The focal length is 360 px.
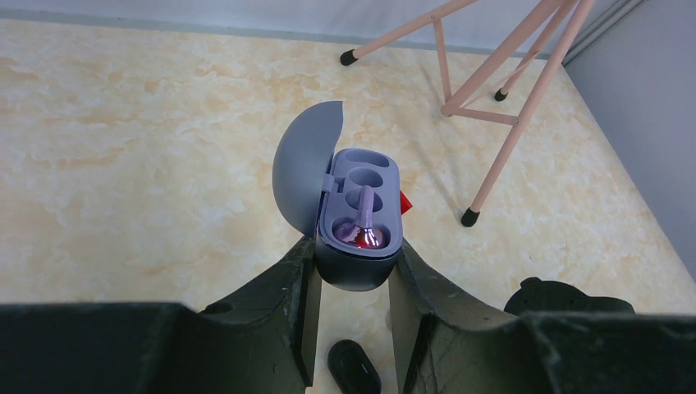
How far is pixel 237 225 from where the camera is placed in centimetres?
38.5

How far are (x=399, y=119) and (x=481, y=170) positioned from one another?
0.510 ft

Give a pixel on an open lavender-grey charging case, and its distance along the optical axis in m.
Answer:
[361, 246], 0.106 m

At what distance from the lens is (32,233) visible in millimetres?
314

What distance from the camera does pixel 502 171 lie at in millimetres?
583

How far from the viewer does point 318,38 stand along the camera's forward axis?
0.568 m

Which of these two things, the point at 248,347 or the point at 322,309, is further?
the point at 322,309

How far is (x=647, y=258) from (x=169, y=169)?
780 mm

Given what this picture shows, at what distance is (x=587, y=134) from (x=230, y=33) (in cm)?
70.8

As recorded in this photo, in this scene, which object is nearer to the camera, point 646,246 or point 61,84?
point 61,84

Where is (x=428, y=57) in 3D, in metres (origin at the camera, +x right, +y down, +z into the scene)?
(0.134, -0.253, 0.640)

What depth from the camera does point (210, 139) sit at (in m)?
0.416

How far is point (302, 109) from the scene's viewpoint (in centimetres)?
48.3

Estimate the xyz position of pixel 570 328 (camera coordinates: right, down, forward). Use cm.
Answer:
(2.0, 1.2, 3.3)

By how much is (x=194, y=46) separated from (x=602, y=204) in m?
0.726

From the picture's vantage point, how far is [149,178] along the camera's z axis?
0.372 meters

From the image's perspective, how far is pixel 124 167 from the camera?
0.367 m

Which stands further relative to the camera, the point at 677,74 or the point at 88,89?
the point at 677,74
